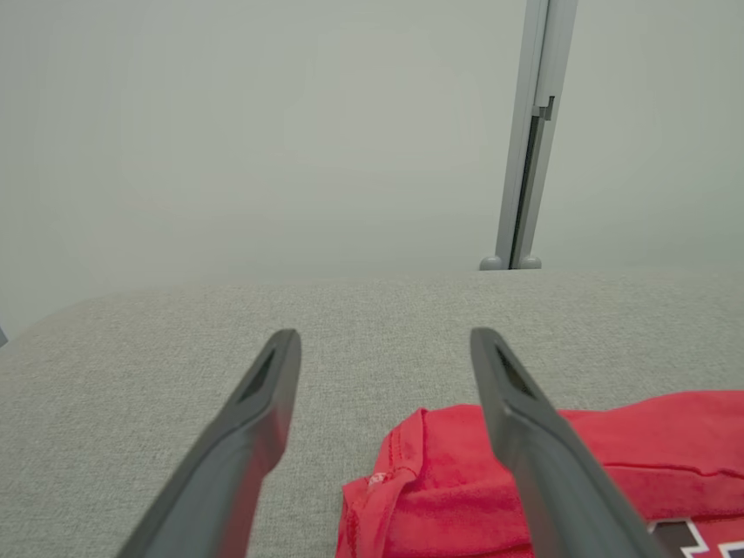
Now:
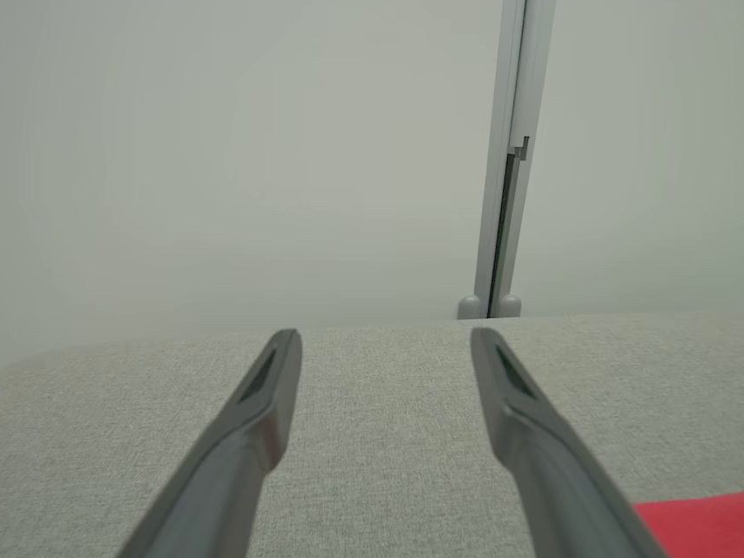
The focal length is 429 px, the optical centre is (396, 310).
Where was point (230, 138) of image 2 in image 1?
[263, 98]
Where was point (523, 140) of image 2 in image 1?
[548, 100]
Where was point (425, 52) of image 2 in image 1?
[453, 11]
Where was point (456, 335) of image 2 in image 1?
[480, 282]
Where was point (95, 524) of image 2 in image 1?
[174, 419]
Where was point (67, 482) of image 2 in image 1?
[145, 389]
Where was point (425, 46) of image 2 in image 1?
[454, 5]
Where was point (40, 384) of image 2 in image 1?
[106, 317]
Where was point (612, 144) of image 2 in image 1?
[637, 105]
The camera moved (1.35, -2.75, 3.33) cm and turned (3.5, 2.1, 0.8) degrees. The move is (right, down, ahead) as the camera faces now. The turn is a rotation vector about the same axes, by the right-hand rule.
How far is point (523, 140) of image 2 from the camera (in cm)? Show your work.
In image 1: (548, 100)
Lens distortion: small
Corrected for the turn = (548, 100) rotated by (-3.5, -2.1, -0.8) degrees = (524, 132)
Disparity in y = 132 − 140 = -8 px, too small to triangulate
Estimated depth ≈ 64.9 cm
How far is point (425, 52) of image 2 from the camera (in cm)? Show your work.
In image 1: (453, 11)
Lens distortion: small
Corrected for the turn = (453, 11) rotated by (-3.5, -2.1, -0.8) degrees = (431, 49)
Disparity in x = 431 − 425 = 6 px, too small to triangulate
Estimated depth ≈ 58.2 cm
